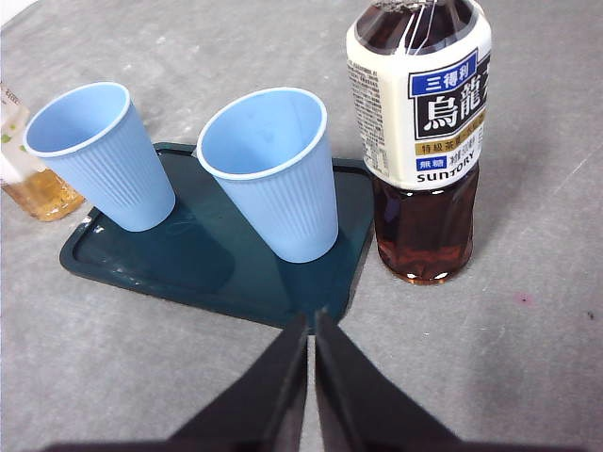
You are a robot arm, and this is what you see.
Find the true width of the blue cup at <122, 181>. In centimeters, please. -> 7.3 cm
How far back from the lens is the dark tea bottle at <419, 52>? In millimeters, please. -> 167 mm
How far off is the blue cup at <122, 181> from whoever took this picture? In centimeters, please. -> 32.6 cm
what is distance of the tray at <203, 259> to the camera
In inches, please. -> 13.5 in
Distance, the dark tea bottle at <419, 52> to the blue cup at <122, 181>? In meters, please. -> 0.246 m
